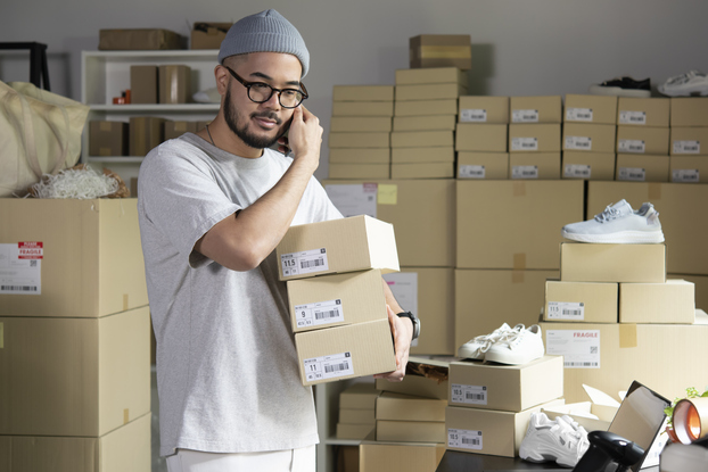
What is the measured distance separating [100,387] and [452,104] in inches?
71.3

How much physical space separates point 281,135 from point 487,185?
5.55 ft

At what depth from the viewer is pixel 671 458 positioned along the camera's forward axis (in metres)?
0.71

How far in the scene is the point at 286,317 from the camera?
1.42 meters

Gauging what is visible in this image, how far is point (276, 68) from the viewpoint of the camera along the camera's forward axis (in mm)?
1427

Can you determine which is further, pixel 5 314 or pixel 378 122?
pixel 378 122

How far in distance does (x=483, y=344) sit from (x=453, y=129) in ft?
5.01

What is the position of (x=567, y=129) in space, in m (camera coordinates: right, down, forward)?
(0.90, -0.45, 3.04)

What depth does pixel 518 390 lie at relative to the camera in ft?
5.63

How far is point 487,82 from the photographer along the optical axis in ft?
11.6

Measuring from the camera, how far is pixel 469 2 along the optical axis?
3.55 m

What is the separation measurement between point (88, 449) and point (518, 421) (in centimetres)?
139

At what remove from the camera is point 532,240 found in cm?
298

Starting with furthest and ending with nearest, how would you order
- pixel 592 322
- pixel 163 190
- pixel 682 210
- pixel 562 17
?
pixel 562 17 → pixel 682 210 → pixel 592 322 → pixel 163 190

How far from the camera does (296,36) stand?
1461 mm

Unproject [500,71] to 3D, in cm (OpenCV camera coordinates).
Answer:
(71, -80, 352)

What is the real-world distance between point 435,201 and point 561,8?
3.92 feet

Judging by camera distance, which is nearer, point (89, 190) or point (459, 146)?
point (89, 190)

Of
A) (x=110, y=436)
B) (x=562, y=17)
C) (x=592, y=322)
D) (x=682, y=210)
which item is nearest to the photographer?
(x=592, y=322)

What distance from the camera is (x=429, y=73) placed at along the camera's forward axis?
3.19 m

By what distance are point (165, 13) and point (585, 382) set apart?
2.89 metres

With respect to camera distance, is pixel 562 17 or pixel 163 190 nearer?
pixel 163 190

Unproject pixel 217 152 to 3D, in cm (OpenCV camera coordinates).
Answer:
(-27, -16, 146)
